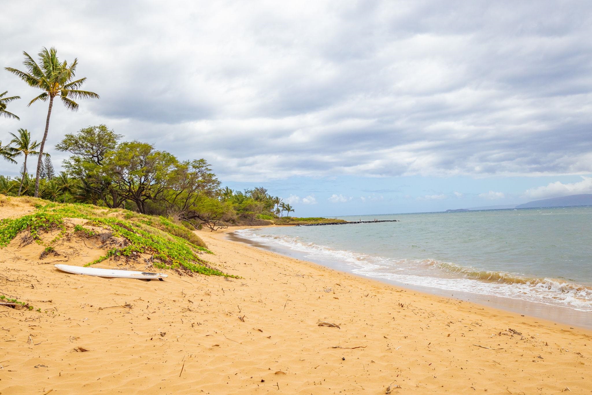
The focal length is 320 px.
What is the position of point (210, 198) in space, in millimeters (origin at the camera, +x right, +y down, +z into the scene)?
(-12049, 183, 45531)

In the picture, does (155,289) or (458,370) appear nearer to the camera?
(458,370)

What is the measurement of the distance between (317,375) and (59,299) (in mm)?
4862

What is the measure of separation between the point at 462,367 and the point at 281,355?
2.61 meters

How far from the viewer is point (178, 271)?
895cm

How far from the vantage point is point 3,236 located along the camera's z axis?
8961 millimetres

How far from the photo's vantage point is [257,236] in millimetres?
41531

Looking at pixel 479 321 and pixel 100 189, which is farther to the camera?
pixel 100 189

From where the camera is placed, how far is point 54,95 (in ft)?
83.6

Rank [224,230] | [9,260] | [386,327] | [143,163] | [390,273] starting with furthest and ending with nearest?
[224,230] > [143,163] > [390,273] > [9,260] > [386,327]

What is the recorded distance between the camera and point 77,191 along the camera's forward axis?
40.2 meters

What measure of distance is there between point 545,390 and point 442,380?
1280 millimetres

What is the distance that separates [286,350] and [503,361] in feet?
11.0

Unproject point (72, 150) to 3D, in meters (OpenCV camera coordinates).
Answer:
(-23.26, -4.90, 33.78)

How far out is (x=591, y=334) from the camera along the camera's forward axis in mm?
6785

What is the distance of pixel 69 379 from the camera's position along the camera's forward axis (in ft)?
11.9

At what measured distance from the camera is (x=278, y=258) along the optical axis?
58.3 feet

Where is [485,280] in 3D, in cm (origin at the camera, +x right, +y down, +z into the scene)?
(745, 325, 1276)

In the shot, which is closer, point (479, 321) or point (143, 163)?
point (479, 321)

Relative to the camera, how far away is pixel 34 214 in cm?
1016

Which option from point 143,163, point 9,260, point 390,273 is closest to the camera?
point 9,260

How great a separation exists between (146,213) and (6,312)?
39117 mm

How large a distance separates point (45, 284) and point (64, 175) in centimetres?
4079
